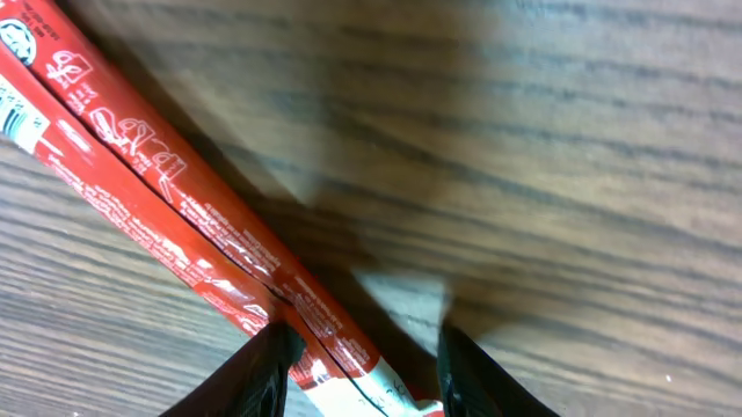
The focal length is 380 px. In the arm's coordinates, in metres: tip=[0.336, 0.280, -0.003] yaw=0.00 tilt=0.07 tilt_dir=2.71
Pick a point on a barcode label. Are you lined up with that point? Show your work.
Barcode label: pixel (24, 123)
Where the gripper would land: (366, 344)
Gap right in the picture: about -0.071 m
Gap up in the picture: about 0.054 m
Picture right, in the arm's axes = (cos(yaw), sin(yaw)) = (cos(0.00), sin(0.00)) = (1.000, 0.000)
Picture up, in the arm's axes = (-sin(yaw), cos(yaw)) = (0.000, 1.000)
Move = gap right * picture right + gap up * picture up = -0.071 * (1.000, 0.000) + 0.054 * (0.000, 1.000) = (-0.071, 0.054) m
Target = tip + move = (0.336, 0.280) + (-0.071, 0.054) = (0.265, 0.334) m
Distance to move = sqrt((-0.071)^2 + 0.054^2) = 0.089 m
Lined up (within 0.02 m)? 0.089 >= 0.02, so no
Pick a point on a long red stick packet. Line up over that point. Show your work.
Long red stick packet: pixel (78, 117)
Where the gripper would land: (366, 344)
Gap right in the picture: about -0.059 m
Gap up in the picture: about 0.056 m
Picture right, in the arm's axes = (cos(yaw), sin(yaw)) = (cos(0.00), sin(0.00)) = (1.000, 0.000)
Picture up, in the arm's axes = (-sin(yaw), cos(yaw)) = (0.000, 1.000)
Move = gap right * picture right + gap up * picture up = -0.059 * (1.000, 0.000) + 0.056 * (0.000, 1.000) = (-0.059, 0.056) m
Target = tip + move = (0.336, 0.280) + (-0.059, 0.056) = (0.277, 0.336) m
Distance to move = sqrt((-0.059)^2 + 0.056^2) = 0.081 m
Lined up already (within 0.02 m)? 0.081 >= 0.02, so no
